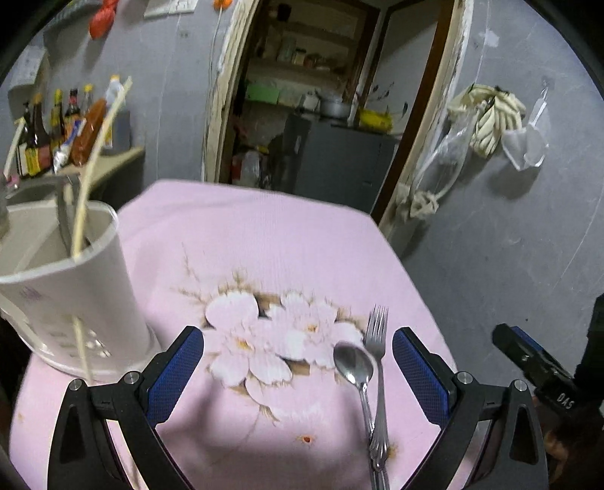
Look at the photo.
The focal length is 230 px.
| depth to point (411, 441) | 5.6 in |
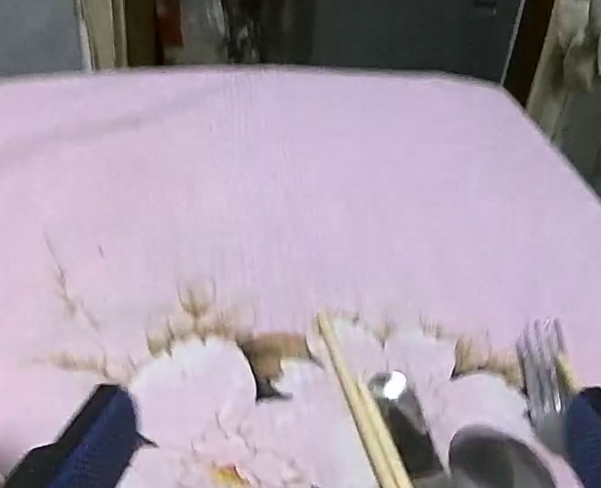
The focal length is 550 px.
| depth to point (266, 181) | 12.1 in |
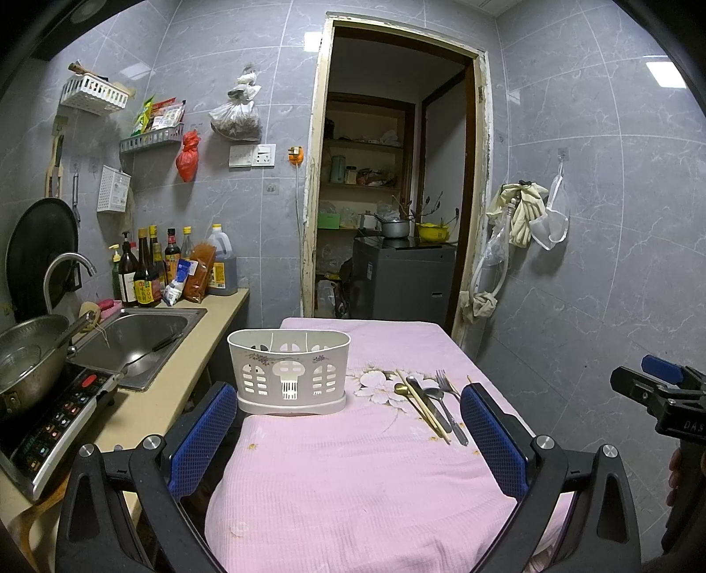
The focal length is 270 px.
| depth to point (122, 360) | 24.4 in |
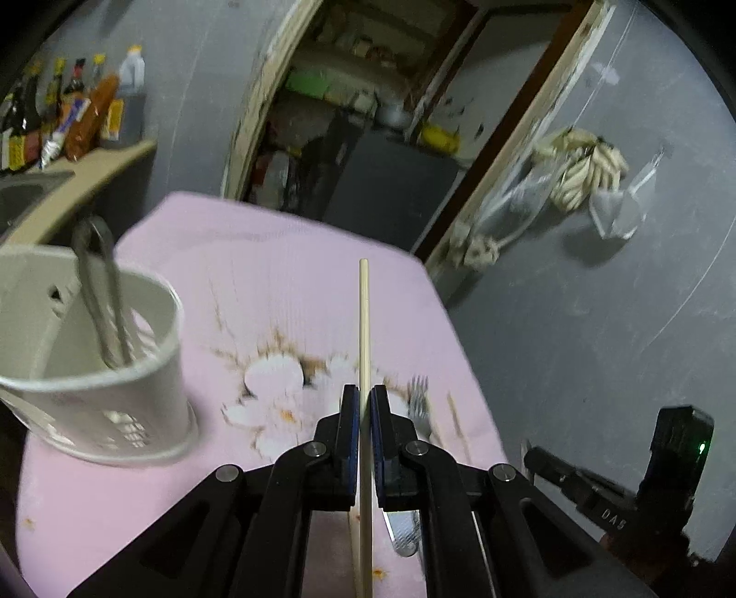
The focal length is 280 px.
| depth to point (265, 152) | 53.4 in |
